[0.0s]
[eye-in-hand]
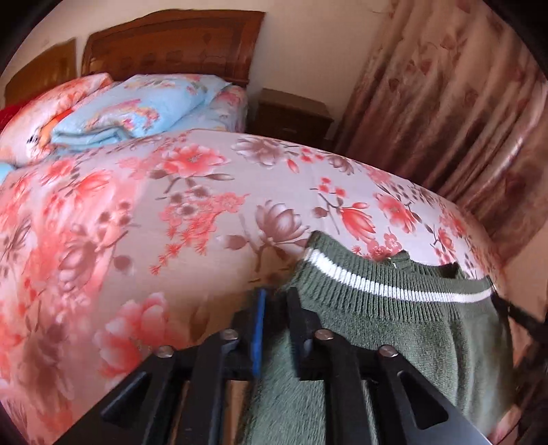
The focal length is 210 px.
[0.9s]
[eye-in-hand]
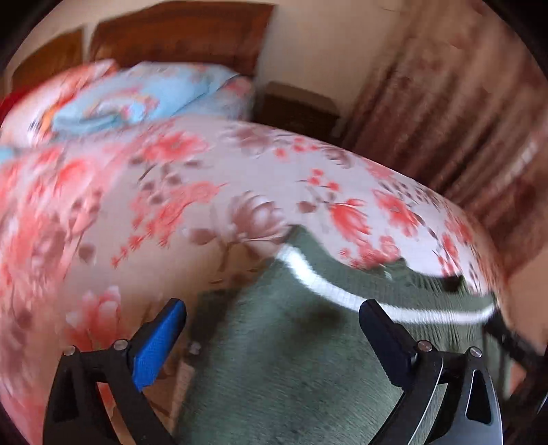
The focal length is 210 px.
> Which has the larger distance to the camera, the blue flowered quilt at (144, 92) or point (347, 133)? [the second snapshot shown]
point (347, 133)
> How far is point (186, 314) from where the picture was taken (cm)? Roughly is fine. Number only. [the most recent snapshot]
10
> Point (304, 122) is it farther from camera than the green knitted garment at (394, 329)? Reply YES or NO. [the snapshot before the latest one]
YES
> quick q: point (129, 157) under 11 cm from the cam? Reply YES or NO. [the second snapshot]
NO
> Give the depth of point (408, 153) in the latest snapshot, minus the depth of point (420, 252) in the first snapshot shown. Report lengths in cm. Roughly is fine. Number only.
46
